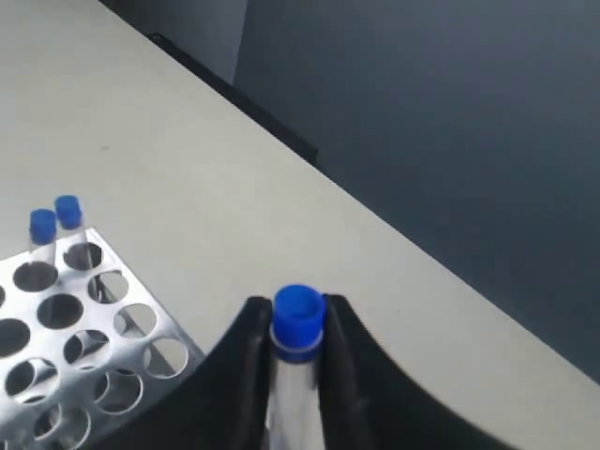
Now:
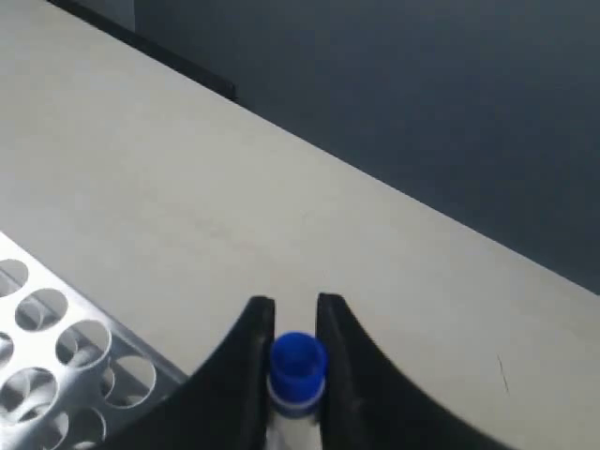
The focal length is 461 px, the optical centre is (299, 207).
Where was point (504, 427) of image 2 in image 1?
out of view
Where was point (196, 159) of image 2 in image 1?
[301, 237]
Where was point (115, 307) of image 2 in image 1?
hidden
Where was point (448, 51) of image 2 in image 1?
[548, 161]
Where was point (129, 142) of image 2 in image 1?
[243, 209]
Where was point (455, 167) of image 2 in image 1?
[535, 274]
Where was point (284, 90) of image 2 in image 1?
[369, 164]
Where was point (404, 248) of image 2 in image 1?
[497, 370]
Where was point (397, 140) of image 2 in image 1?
[477, 234]
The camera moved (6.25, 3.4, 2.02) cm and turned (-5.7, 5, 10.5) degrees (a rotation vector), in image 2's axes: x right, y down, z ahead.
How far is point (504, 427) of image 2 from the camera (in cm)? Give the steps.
In image 1: out of view, so can't triangulate
Estimated depth ≈ 30.9 cm
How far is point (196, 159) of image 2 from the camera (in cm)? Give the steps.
In image 1: (301, 237)
Lens distortion: small
Without the rotation = (301, 237) rotated by (5.7, -5, -10.5) degrees = (262, 194)
Shift in x = 262 − 196 = 66 px
Pixels from centre = 262 − 299 = -37 px
Depth = (focal length × move right − pixels from centre × move ahead) / shift = (461 × 6.25 − (-37) × 2.02) / 66 = (2881.25 − (-74.74)) / 66 = 2955.99 / 66 = 44.8 cm
